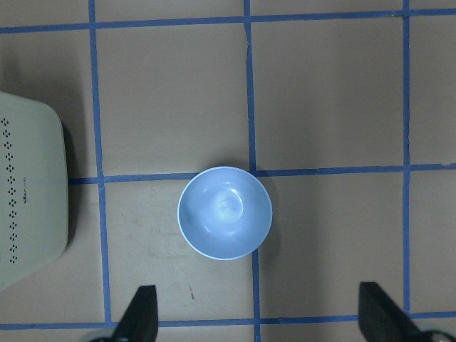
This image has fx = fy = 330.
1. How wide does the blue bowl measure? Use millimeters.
138 mm
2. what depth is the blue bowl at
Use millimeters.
525 mm
